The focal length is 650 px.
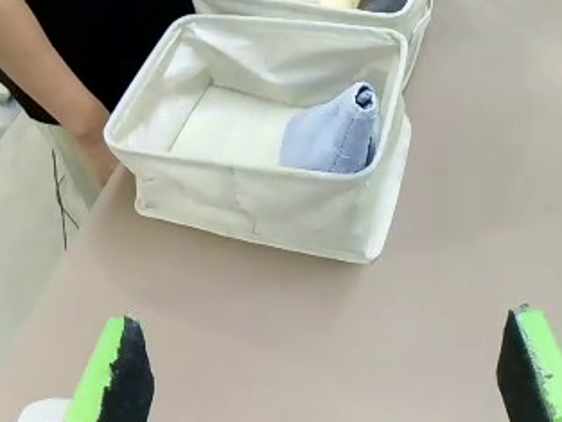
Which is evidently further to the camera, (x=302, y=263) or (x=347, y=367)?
(x=302, y=263)

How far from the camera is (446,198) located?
0.708 metres

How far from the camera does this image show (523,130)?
0.757 metres

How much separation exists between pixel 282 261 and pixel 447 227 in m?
0.181

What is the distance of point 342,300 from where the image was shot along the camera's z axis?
2.118 feet

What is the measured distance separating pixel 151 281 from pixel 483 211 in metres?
0.367

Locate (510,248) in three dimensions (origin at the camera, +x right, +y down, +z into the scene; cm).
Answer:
(24.3, 4.3, 66.2)

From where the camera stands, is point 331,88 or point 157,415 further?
point 331,88

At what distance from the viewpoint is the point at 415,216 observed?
697mm

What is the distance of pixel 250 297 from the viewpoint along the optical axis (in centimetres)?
65.5

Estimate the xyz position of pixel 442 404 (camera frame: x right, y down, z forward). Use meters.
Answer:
(0.147, 0.181, 0.572)

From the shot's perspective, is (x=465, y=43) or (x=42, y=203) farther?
(x=42, y=203)

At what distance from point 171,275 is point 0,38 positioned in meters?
0.334

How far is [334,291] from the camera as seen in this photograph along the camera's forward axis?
0.651 m

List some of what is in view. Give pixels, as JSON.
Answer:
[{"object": "lavender-blue cone towel", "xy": [334, 130]}]

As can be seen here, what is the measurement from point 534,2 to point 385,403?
657mm

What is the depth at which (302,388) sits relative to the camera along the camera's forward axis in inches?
23.40

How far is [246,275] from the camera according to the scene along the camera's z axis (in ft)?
2.197
